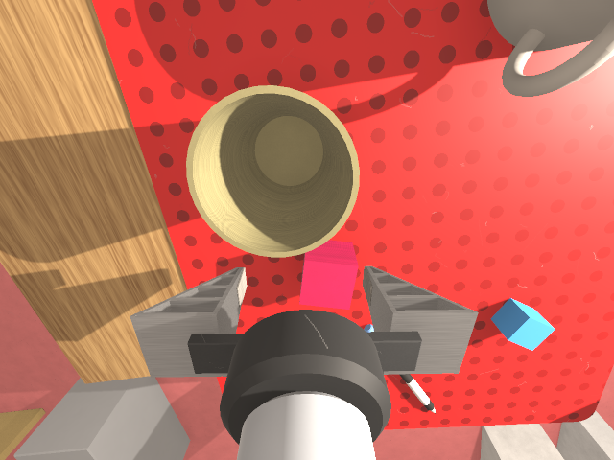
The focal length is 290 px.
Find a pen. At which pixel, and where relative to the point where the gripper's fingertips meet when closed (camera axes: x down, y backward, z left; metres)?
(412, 383), offset (0.131, -0.127, -0.110)

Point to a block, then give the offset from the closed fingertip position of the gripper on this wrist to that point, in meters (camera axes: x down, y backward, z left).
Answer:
(329,275), offset (0.006, -0.043, -0.018)

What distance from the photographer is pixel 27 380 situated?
1.303 metres

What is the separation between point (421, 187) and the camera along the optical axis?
0.230 m

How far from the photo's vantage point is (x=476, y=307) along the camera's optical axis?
27.3 centimetres

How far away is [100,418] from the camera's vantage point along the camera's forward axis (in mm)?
1007

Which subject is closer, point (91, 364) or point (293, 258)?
point (293, 258)

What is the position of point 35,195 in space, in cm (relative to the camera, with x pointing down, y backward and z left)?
(-2.9, -24.6, 22.7)

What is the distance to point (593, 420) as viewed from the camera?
3.867ft

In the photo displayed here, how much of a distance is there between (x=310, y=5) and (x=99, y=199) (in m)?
0.220

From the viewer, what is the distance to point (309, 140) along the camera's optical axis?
21.5 cm

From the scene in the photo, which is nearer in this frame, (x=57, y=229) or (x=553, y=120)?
(x=553, y=120)

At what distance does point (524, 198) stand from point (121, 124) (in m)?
0.316

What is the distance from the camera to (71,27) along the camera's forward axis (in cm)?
19.7

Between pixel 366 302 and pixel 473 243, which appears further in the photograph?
pixel 366 302

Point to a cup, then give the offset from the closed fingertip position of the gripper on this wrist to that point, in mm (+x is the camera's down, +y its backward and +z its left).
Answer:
(272,171), offset (-73, -49, 25)

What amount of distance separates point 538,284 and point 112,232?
0.379 meters

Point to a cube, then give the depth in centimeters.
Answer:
[522, 324], 24.7 centimeters

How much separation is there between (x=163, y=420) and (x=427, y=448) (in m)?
1.221

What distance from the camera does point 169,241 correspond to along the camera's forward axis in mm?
259

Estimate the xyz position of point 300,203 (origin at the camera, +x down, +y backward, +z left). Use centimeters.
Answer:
(-1.8, -19.8, 0.4)
